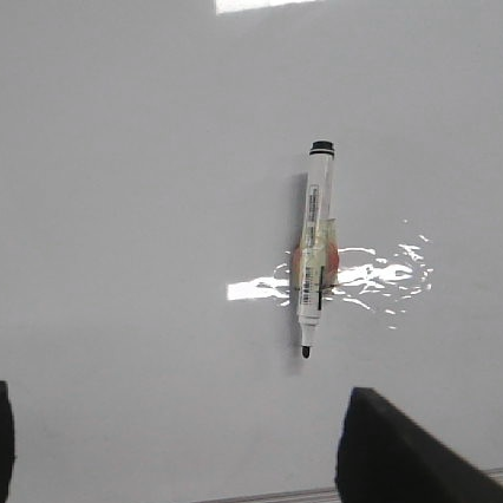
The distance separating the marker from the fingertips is twenty-seven centimetres.
